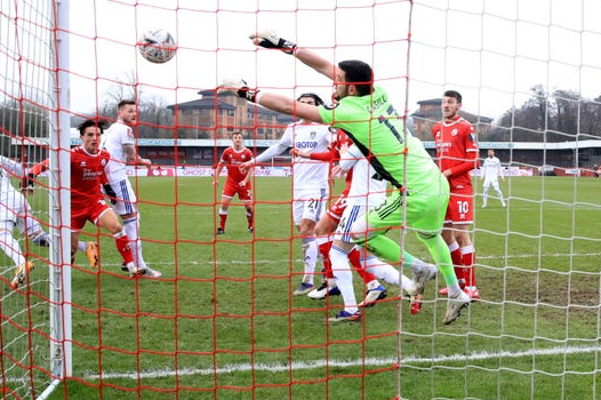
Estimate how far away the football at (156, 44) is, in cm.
448.4
